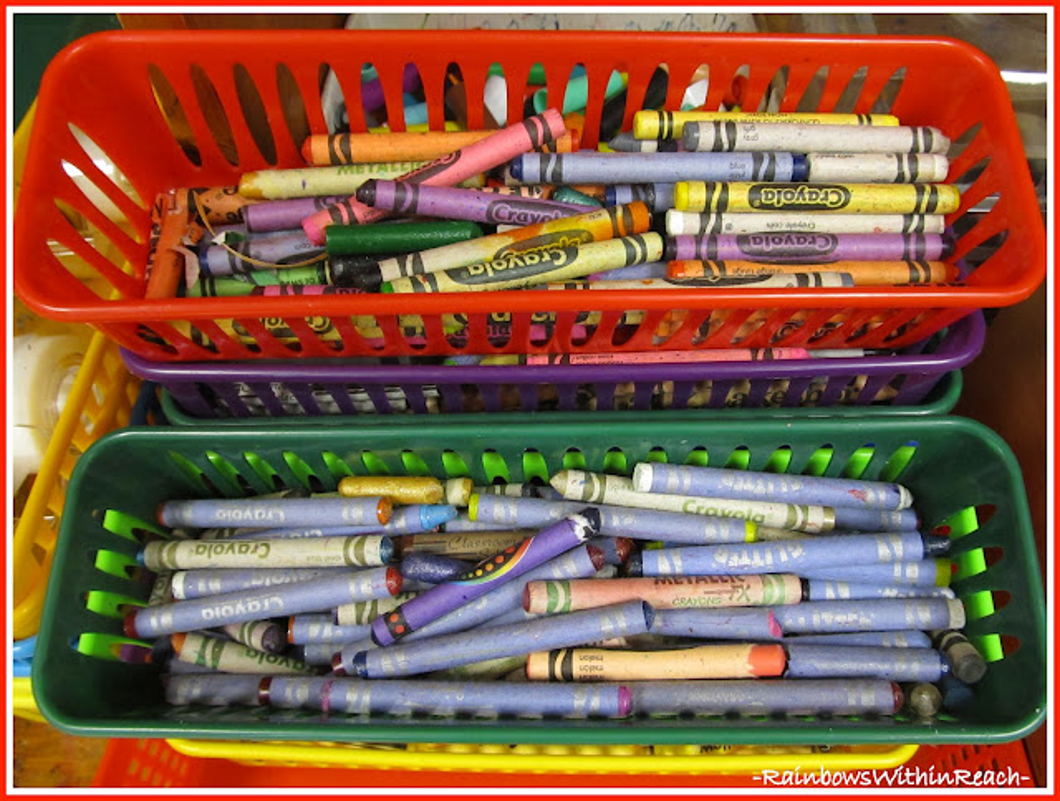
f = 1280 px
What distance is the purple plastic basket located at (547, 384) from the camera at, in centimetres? approx. 38.5 centimetres
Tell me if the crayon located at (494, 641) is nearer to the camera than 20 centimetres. no
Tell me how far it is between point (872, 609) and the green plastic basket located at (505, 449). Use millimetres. approx. 110 millimetres
